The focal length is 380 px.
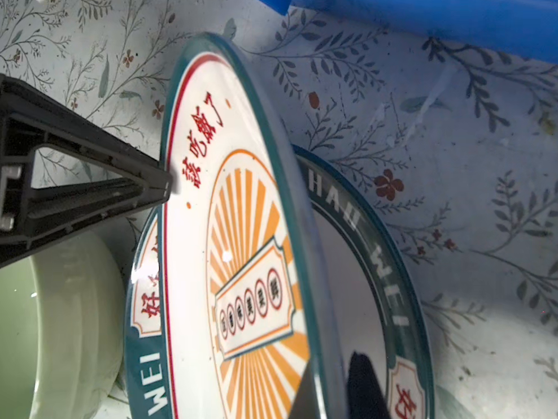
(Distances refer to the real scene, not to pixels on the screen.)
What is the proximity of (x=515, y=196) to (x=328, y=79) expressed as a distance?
0.355 ft

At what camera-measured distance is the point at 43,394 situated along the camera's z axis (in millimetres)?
240

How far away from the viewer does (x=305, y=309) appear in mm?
70

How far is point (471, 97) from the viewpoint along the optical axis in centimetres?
15.0

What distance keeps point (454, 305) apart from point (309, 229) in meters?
0.116

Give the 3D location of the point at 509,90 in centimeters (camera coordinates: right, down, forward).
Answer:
(9.5, -4.6, 13.9)

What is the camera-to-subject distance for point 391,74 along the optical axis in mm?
174

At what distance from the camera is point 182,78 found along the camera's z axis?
0.165 metres

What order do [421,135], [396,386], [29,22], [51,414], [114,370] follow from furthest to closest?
1. [29,22]
2. [114,370]
3. [51,414]
4. [421,135]
5. [396,386]

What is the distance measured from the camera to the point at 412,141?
168 mm

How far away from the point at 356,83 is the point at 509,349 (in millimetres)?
131

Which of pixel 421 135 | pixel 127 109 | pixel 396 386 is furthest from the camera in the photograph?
pixel 127 109

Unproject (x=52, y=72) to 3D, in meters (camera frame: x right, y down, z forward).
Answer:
(-0.221, -0.131, 0.407)

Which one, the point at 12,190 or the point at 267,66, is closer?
the point at 12,190

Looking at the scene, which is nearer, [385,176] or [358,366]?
[358,366]

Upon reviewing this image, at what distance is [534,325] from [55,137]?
21.0cm

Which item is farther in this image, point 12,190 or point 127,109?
point 127,109

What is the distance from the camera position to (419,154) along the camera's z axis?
16.6 centimetres

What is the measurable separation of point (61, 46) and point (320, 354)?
16.86 inches

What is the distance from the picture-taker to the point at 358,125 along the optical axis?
186 millimetres

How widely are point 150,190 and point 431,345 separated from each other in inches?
6.24

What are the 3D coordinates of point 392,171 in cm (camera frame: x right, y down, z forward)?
(5.4, -1.7, 17.5)

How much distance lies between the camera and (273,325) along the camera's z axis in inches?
5.46
